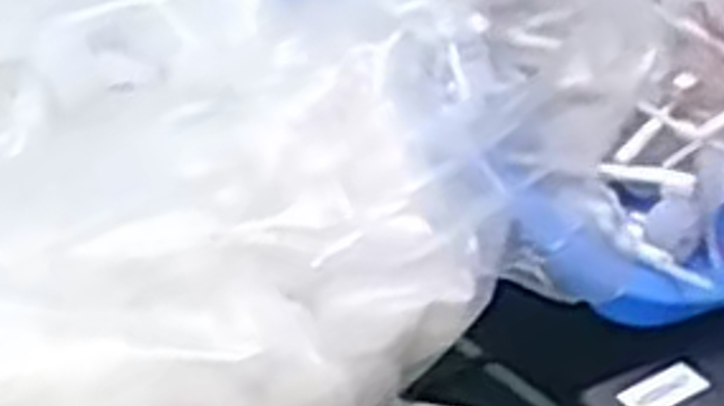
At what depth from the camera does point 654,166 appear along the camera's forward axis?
478 millimetres

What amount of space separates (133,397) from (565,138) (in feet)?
0.653

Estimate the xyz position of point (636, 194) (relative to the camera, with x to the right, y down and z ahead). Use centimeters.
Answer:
(8.1, -0.2, 47.8)

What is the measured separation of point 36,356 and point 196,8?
14.9 centimetres

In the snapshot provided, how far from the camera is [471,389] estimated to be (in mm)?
480

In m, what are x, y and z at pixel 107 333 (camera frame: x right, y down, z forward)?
(-0.057, 0.029, 0.348)

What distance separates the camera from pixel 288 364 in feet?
1.193

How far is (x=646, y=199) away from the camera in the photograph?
47.7 centimetres

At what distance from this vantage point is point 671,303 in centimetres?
42.5

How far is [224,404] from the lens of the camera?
0.357 metres

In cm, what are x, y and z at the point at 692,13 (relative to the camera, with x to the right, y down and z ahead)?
(10.0, -5.8, 49.8)

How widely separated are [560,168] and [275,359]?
0.157 metres

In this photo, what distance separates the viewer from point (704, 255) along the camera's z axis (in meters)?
0.475

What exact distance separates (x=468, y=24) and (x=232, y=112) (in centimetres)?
16.2

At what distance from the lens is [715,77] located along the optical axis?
49.7 centimetres

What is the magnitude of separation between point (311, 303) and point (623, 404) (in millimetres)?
89

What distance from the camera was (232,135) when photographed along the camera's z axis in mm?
351
